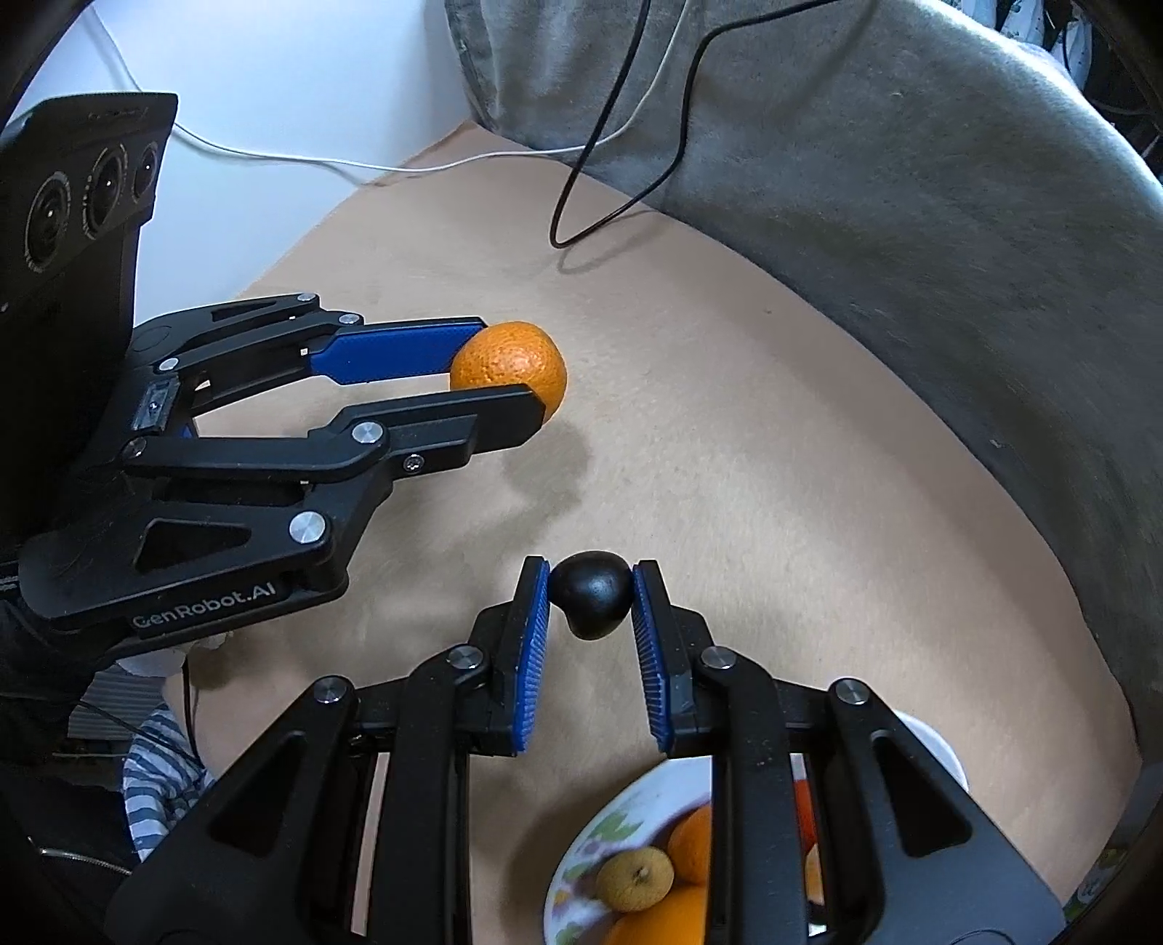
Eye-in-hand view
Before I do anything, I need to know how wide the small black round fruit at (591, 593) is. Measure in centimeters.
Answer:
2.1
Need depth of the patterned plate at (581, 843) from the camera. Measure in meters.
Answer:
0.112
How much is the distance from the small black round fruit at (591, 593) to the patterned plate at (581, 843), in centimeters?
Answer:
9.8
